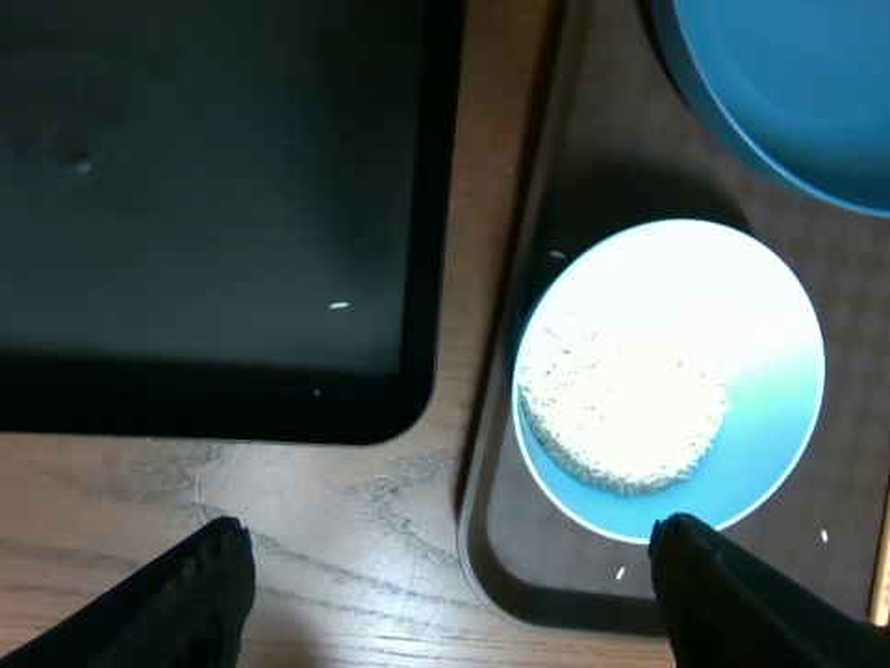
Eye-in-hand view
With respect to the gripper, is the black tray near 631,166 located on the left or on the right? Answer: right
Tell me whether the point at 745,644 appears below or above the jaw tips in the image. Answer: below
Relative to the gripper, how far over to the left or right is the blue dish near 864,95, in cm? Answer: right 18.2 centimeters
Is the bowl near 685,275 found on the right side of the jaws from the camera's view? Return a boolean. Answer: true
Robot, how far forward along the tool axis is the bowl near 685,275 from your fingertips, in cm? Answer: ~15.3 centimeters
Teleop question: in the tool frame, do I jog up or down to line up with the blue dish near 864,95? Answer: up
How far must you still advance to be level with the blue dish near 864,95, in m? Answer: ~0.209 meters
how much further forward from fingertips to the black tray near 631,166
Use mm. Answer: ~186 millimeters
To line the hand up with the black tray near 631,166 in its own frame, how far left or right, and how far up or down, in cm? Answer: right 7.7 centimeters, up 2.5 centimeters
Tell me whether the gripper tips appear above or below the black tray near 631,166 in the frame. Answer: below
